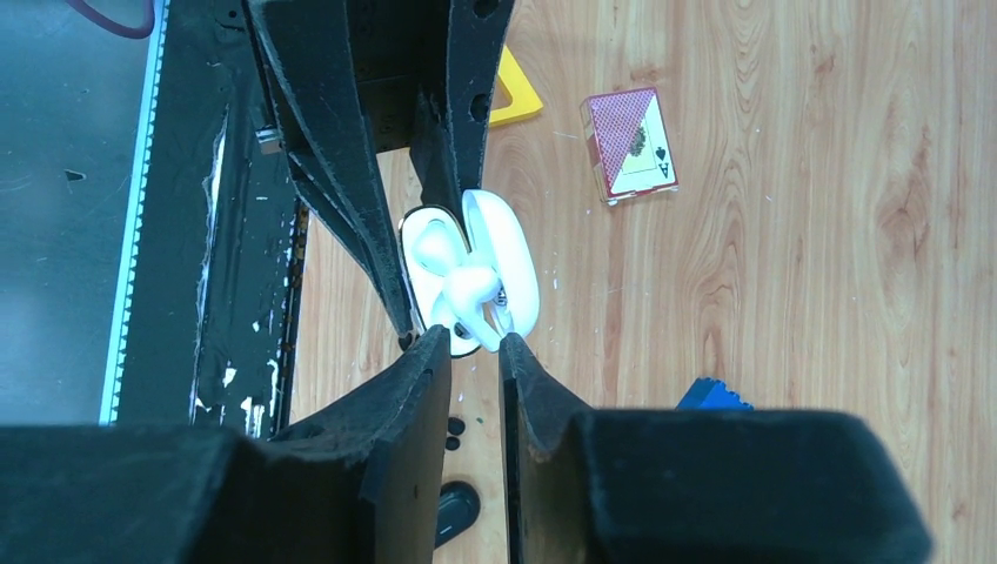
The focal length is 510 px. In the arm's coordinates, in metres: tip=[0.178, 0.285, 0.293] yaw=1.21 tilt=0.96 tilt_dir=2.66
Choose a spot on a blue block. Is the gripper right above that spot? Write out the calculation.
Blue block: at (708, 396)
Where the gripper would land: (465, 337)
Gap right in the picture ~ 0.223 m
Gap up in the picture ~ -0.060 m
Picture right, in the arm's axes = (cos(yaw), sin(yaw)) = (cos(1.21), sin(1.21)) = (0.353, 0.936)
Picture up, in the arm's axes = (-sin(yaw), cos(yaw)) = (-0.936, 0.353)
Move = gap right * picture right + gap up * picture up = 0.223 * (0.353, 0.936) + (-0.060) * (-0.936, 0.353) = (0.135, 0.188) m
New position = tip + move = (0.178, 0.285) + (0.135, 0.188) = (0.313, 0.473) m
Length of the move = sqrt(0.135**2 + 0.188**2) = 0.231 m
Lined up (within 0.02 m)? 0.231 >= 0.02, so no
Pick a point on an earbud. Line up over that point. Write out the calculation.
Earbud: at (472, 284)
Where the gripper would land: (465, 337)
Gap right in the picture ~ 0.000 m
Gap up in the picture ~ 0.016 m
Picture right, in the arm's axes = (cos(yaw), sin(yaw)) = (cos(1.21), sin(1.21)) = (0.353, 0.936)
Picture up, in the arm's axes = (-sin(yaw), cos(yaw)) = (-0.936, 0.353)
Move = gap right * picture right + gap up * picture up = 0.000 * (0.353, 0.936) + 0.016 * (-0.936, 0.353) = (-0.015, 0.006) m
New position = tip + move = (0.178, 0.285) + (-0.015, 0.006) = (0.163, 0.291) m
Length of the move = sqrt((-0.015)**2 + 0.006**2) = 0.016 m
Lined up to begin with (within 0.02 m)? 0.016 < 0.02, so yes
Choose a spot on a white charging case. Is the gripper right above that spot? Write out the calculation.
White charging case: at (496, 240)
Where the gripper would land: (465, 337)
Gap right in the picture ~ 0.009 m
Gap up in the picture ~ 0.031 m
Picture right, in the arm's axes = (cos(yaw), sin(yaw)) = (cos(1.21), sin(1.21)) = (0.353, 0.936)
Picture up, in the arm's axes = (-sin(yaw), cos(yaw)) = (-0.936, 0.353)
Move = gap right * picture right + gap up * picture up = 0.009 * (0.353, 0.936) + 0.031 * (-0.936, 0.353) = (-0.026, 0.019) m
New position = tip + move = (0.178, 0.285) + (-0.026, 0.019) = (0.152, 0.304) m
Length of the move = sqrt((-0.026)**2 + 0.019**2) = 0.032 m
Lined up (within 0.02 m)? 0.032 >= 0.02, so no
